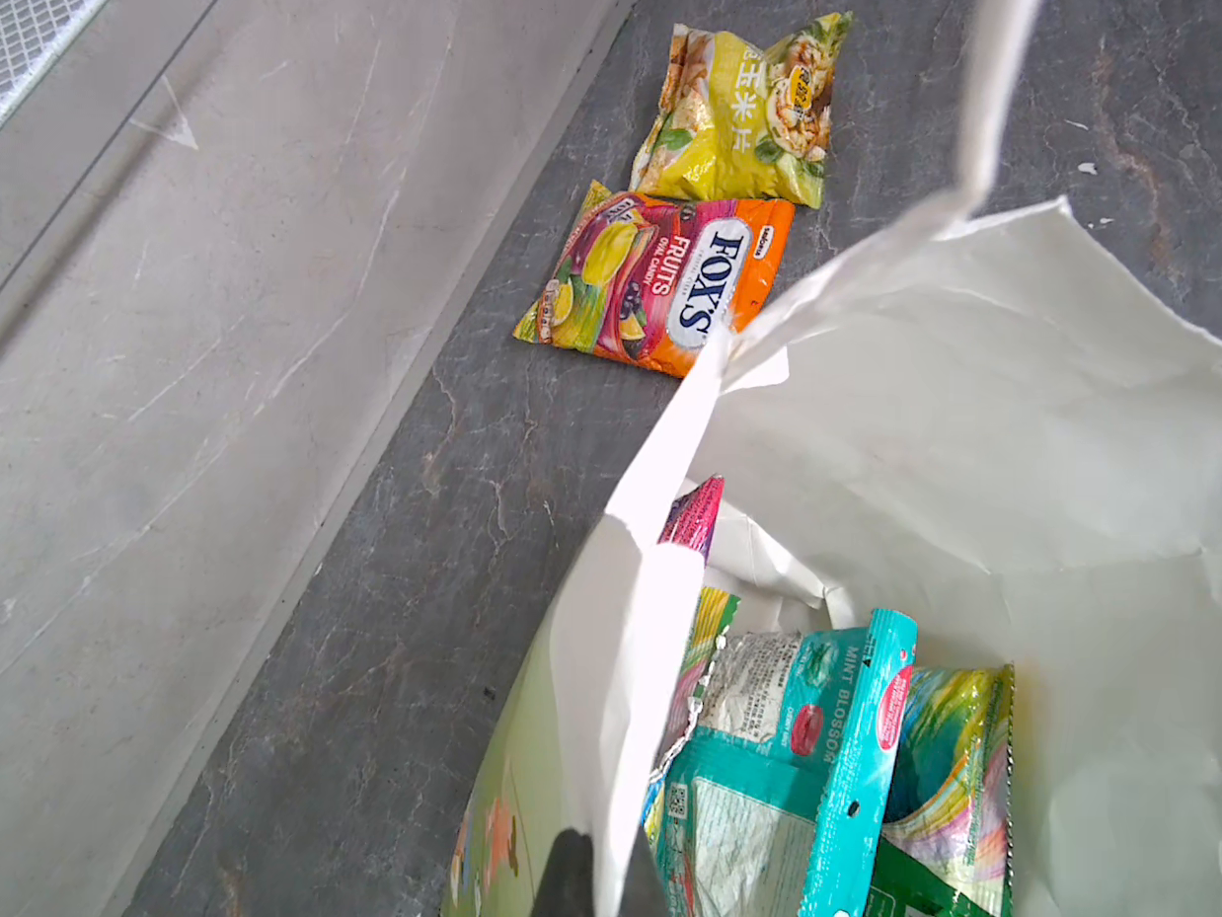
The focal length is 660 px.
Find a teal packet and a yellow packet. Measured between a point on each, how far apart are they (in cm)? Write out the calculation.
Teal packet: pixel (776, 789), depth ≈ 23.3 cm
Yellow packet: pixel (743, 122), depth ≈ 43.5 cm
Offset across the image ≈ 32.7 cm
Depth offset = 43.5 − 23.3 = 20.2 cm
Straight-line distance = √(offset across the image² + depth offset²) = √(32.7² + 20.2²) = 38.4 cm
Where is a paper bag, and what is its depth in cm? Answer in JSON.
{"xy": [1000, 456], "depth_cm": 18.4}
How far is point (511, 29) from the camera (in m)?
0.535
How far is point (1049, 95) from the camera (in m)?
0.420
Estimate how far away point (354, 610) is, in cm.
45.5
